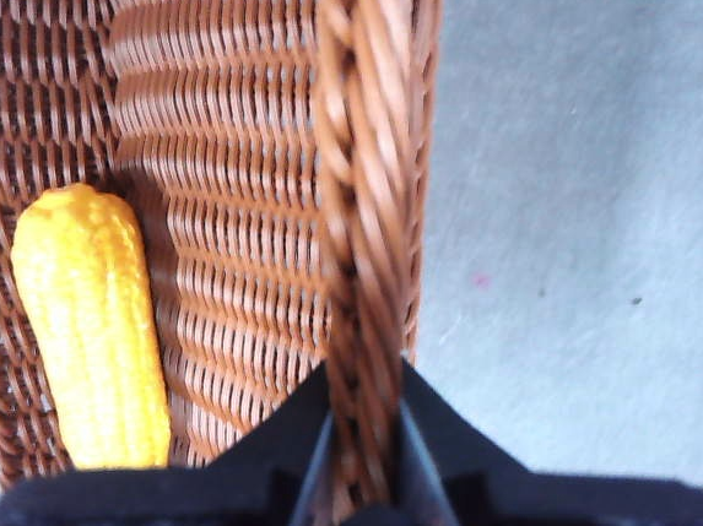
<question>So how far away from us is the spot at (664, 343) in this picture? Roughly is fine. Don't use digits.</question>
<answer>thirty-three centimetres</answer>
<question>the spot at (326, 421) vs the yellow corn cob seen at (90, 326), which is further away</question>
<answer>the yellow corn cob seen at (90, 326)</answer>
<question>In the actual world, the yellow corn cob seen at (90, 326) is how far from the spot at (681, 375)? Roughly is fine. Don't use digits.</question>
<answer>thirty-two centimetres</answer>
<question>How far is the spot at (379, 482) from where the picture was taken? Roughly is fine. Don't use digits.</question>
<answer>ten centimetres</answer>
